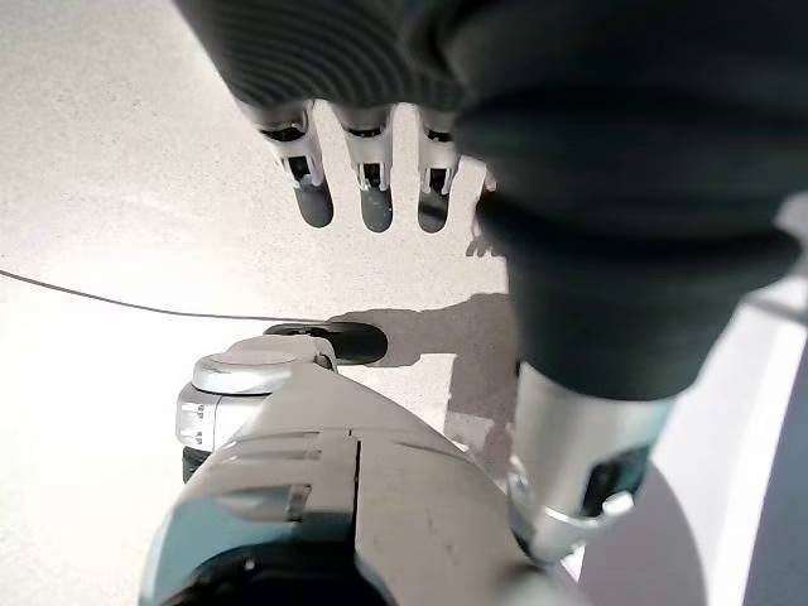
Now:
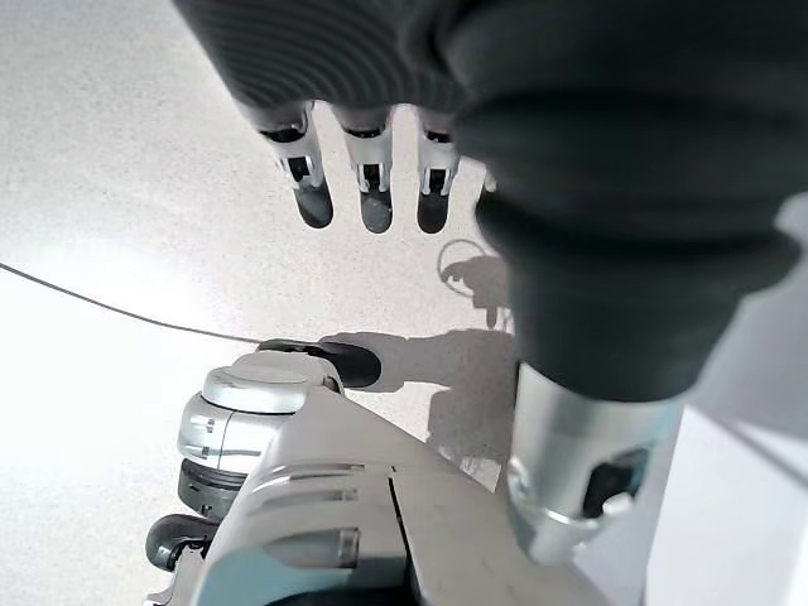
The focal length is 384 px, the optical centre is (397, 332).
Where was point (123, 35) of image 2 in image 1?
[90, 40]
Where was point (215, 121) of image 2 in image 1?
[190, 113]
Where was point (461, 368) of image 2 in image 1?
[470, 333]
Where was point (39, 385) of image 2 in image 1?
[64, 393]
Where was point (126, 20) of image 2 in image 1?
[91, 24]
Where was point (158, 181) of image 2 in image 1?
[144, 181]
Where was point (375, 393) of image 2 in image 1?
[385, 367]
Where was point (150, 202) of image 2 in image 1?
[140, 204]
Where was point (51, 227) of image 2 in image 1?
[51, 241]
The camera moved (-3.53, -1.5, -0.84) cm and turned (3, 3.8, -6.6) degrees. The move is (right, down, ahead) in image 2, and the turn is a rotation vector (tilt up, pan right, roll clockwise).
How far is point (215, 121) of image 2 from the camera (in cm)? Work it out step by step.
In image 1: (190, 113)
Lens distortion: small
With the camera's turn undone = (190, 113) rotated by (-3, -3.8, 6.6) degrees = (189, 108)
Disparity in x = 189 − 215 = -26 px
Pixels from centre = 189 − 397 = -208 px
Depth = (focal length × move right − pixels from centre × move ahead) ÷ disparity = (384 × (-3.53) − (-208) × (-0.84)) ÷ (-26) = (-1355.52 − 174.72) ÷ (-26) = -1530.24 ÷ (-26) = 58.9 cm
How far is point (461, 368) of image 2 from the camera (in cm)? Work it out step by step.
In image 1: (470, 333)
Lens distortion: small
With the camera's turn undone = (470, 333) rotated by (-3, -3.8, 6.6) degrees = (442, 360)
Disparity in x = 442 − 461 = -19 px
Pixels from centre = 442 − 397 = 45 px
Depth = (focal length × move right − pixels from centre × move ahead) ÷ disparity = (384 × (-3.53) − 45 × (-0.84)) ÷ (-19) = (-1355.52 − (-37.8)) ÷ (-19) = -1317.72 ÷ (-19) = 69.4 cm
